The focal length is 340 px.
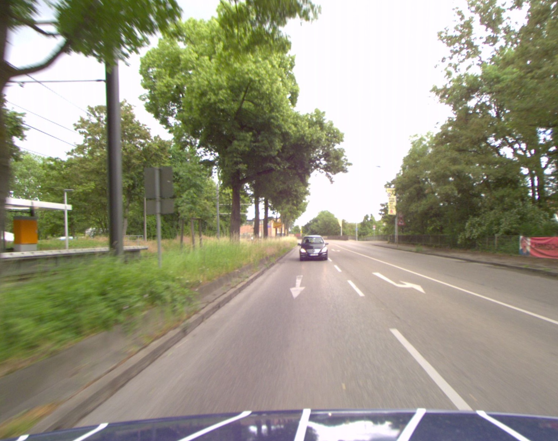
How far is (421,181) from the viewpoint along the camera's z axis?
36803 mm

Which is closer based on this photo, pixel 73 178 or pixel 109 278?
pixel 109 278

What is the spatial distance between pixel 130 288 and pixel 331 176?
18.6 m

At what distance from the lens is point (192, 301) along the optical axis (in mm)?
7060

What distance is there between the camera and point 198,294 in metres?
7.68

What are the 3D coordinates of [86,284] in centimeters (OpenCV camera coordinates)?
(-318, 108, 592)

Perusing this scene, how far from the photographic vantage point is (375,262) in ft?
60.8

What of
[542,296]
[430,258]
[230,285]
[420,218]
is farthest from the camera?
[420,218]

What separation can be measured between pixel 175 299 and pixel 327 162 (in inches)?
648

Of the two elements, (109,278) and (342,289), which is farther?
(342,289)

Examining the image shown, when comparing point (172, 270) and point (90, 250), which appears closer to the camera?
point (172, 270)

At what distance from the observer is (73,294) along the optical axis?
493 cm

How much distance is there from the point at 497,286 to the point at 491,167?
12973 millimetres

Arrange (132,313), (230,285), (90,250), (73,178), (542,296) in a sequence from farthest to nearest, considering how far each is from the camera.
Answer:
(73,178) → (90,250) → (230,285) → (542,296) → (132,313)

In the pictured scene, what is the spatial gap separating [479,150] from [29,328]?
27150 millimetres

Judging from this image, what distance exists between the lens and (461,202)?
84.2 ft

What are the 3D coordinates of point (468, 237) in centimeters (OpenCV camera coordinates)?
(1363, 123, 2309)

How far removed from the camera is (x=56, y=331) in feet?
14.1

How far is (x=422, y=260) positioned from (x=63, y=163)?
28985 mm

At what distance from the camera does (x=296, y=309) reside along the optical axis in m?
7.57

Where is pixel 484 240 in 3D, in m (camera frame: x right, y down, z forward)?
(13.37, 1.32, 20.79)

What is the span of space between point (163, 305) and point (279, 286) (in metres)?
5.75

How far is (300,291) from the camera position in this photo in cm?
996
